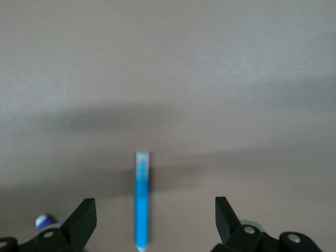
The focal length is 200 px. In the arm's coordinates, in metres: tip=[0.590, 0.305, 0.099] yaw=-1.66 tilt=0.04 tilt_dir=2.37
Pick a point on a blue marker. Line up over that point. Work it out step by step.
Blue marker: pixel (141, 201)
Spot straight below the gripper: (162, 163)
Gap right in the picture ≈ -0.025 m
Gap up in the picture ≈ -0.045 m
Picture right, in the arm's axes = (cos(yaw), sin(yaw)) = (cos(-1.66), sin(-1.66)) = (-0.089, -0.996)
Picture up, in the arm's axes = (-sin(yaw), cos(yaw)) = (0.996, -0.089)
Move = gap right × picture right + gap up × picture up = -0.025 × (-0.089, -0.996) + (-0.045) × (0.996, -0.089) = (-0.043, 0.029) m
New position = tip + move = (0.590, 0.305) + (-0.043, 0.029) = (0.547, 0.334) m
Length of the move = √((-0.043)² + 0.029²) = 0.052 m
Lined up before the move (within 0.02 m)? 0.052 ≥ 0.02, so no
